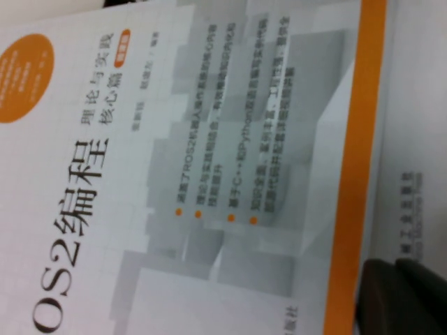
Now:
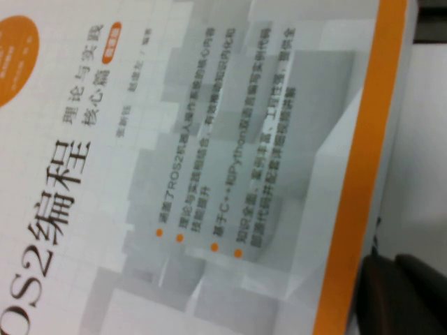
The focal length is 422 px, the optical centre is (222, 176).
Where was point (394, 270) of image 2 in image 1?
on the gripper
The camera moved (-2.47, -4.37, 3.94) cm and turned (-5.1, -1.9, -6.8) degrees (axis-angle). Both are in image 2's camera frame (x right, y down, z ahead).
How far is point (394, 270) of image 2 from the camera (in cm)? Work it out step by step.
In image 1: it moves with the camera, so can't triangulate
Estimated depth ≈ 10.5 cm
